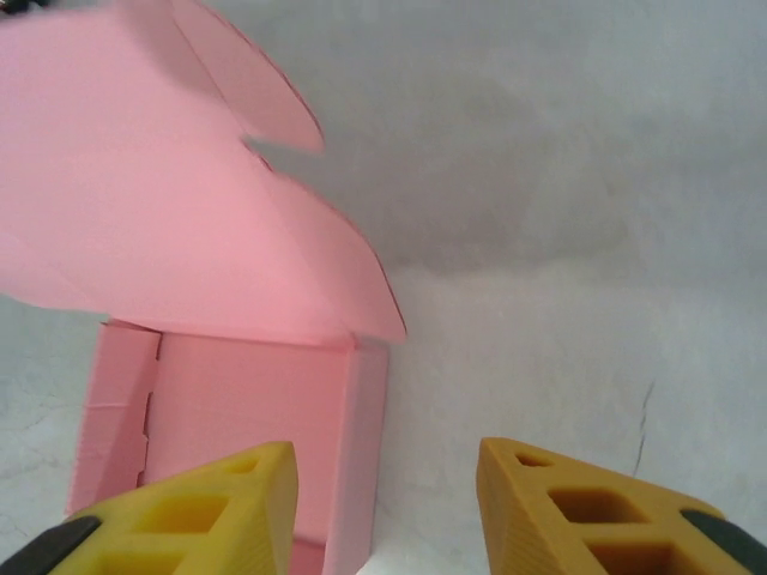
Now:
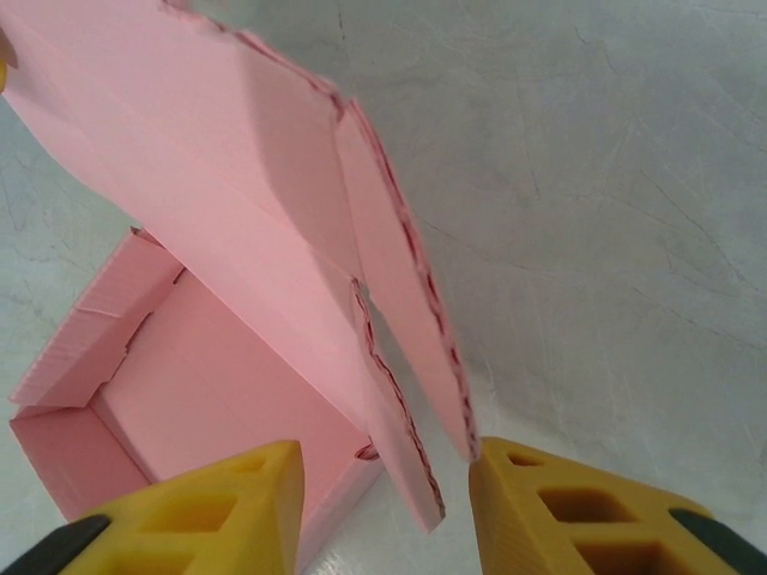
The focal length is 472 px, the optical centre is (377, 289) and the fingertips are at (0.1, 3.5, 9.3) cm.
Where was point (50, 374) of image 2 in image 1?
[92, 476]
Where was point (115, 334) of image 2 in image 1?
[130, 423]
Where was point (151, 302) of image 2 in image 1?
[147, 383]
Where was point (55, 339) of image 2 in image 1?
[82, 442]
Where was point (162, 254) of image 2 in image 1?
[136, 335]
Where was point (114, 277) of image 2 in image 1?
[107, 367]
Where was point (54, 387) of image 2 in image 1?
[100, 488]
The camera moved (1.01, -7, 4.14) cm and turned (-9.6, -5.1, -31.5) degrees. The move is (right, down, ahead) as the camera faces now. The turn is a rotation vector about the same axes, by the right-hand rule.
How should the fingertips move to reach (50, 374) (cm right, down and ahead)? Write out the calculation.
Match in image 1: (92, 476)
Lens distortion: small
Without the rotation = (92, 476) rotated by (9.6, 5.1, 31.5) degrees = (120, 237)
Shift in y = 237 − 374 = -137 px
Pixels from centre = 237 − 289 = -52 px
Depth = (focal length × move down − pixels from centre × move ahead) ÷ shift = (472 × (-7) − (-52) × 4.14) ÷ (-137) = (-3304 − (-215.28)) ÷ (-137) = -3088.72 ÷ (-137) = 22.5 cm
Right of the camera ≈ -15.8 cm
Down from the camera ≈ 4.1 cm
From the fingertips = (right, down, depth) − fingertips = (-15.8, 4.1, 22.5) − (0.1, 3.5, 9.3) = (-15.9, 0.6, 13.2) cm
Would the fingertips close on that exact spot? no
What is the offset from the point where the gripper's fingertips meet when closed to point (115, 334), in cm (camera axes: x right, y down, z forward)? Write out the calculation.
Match in image 1: (130, 423)
Lens distortion: small
Without the rotation = (130, 423) rotated by (9.6, 5.1, 31.5) degrees = (171, 212)
Shift in y = 212 − 334 = -122 px
Pixels from centre = 212 − 289 = -77 px
Depth = (focal length × move down − pixels from centre × move ahead) ÷ shift = (472 × (-7) − (-77) × 4.14) ÷ (-122) = (-3304 − (-318.78)) ÷ (-122) = -2985.22 ÷ (-122) = 24.5 cm
Right of the camera ≈ -13.8 cm
Down from the camera ≈ 2.4 cm
From the fingertips = (right, down, depth) − fingertips = (-13.8, 2.4, 24.5) − (0.1, 3.5, 9.3) = (-13.9, -1.1, 15.2) cm
Would the fingertips close on that exact spot? no
